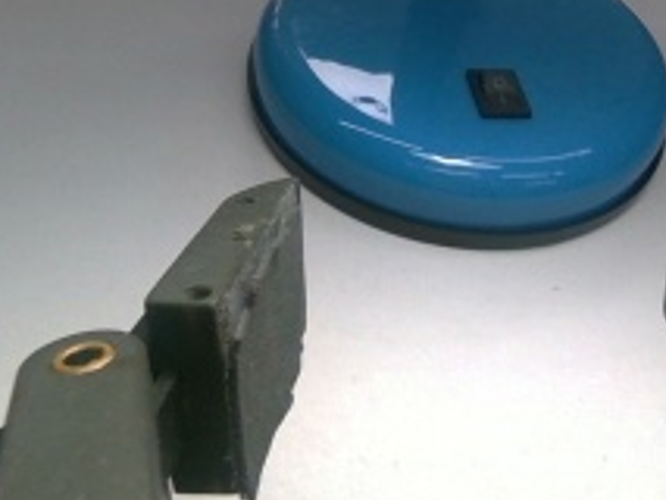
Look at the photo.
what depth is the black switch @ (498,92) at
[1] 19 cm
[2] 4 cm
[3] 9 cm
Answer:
[1] 19 cm
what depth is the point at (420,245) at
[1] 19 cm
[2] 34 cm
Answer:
[1] 19 cm
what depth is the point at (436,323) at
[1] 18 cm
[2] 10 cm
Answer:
[1] 18 cm
